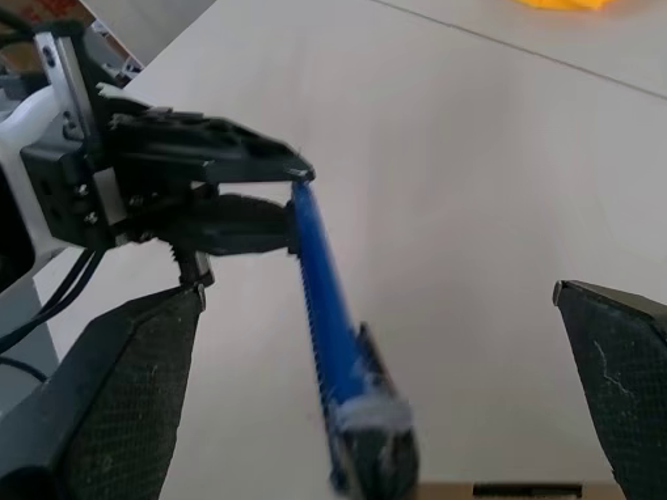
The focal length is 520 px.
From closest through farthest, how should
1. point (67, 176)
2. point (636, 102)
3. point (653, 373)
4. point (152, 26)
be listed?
1. point (653, 373)
2. point (67, 176)
3. point (636, 102)
4. point (152, 26)

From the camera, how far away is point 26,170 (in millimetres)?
166

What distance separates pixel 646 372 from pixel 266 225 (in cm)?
12.5

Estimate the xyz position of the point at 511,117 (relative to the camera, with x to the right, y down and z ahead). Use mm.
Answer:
(109, -81, 312)

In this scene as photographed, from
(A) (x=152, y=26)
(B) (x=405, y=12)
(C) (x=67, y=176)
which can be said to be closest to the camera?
(C) (x=67, y=176)

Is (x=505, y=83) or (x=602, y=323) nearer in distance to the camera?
(x=602, y=323)

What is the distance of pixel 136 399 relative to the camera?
0.234 feet

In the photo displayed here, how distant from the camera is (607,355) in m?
0.08

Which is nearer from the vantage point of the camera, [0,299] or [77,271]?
[0,299]

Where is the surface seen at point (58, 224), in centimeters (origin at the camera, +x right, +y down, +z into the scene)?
(-8.9, -0.8, 17.1)

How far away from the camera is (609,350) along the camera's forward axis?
8.0 cm

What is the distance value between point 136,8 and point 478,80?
809 millimetres

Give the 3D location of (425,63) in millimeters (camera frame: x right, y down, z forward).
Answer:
(68, -138, 381)

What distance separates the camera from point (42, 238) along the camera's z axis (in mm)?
174

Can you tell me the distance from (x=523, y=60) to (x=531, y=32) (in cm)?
2.6

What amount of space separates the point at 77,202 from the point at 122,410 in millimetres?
117

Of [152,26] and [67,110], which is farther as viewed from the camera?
[152,26]

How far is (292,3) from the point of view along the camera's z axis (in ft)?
1.80

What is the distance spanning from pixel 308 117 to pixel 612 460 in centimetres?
38.0

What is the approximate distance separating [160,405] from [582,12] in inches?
14.02

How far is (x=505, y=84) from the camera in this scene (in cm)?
32.8

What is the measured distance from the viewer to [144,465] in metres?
0.07

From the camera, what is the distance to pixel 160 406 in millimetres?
79
